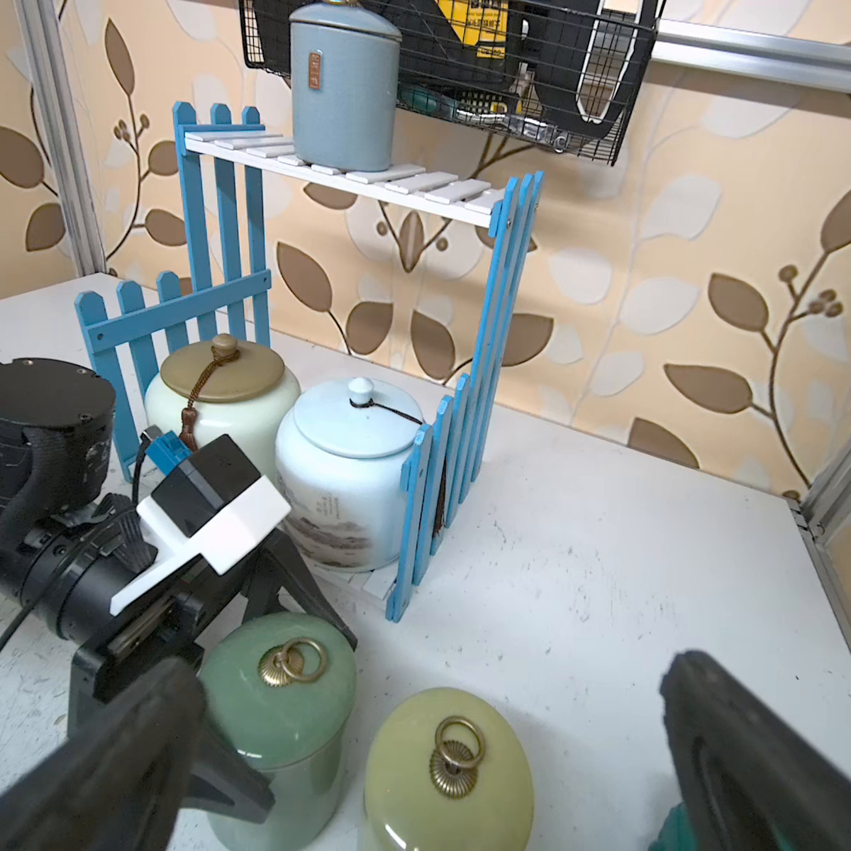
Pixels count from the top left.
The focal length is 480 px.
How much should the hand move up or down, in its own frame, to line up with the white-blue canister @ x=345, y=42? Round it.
up 15 cm

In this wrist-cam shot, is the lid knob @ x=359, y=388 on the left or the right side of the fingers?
left

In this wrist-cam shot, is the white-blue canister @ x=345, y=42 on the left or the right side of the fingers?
left

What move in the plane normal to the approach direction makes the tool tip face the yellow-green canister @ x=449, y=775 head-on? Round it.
right 1 cm; down 14 cm

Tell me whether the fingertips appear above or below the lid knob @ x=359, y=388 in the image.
below

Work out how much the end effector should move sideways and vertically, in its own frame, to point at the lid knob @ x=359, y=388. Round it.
left 5 cm; down 5 cm

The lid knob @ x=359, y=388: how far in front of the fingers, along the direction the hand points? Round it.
approximately 26 cm

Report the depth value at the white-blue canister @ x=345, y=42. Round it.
approximately 32 cm

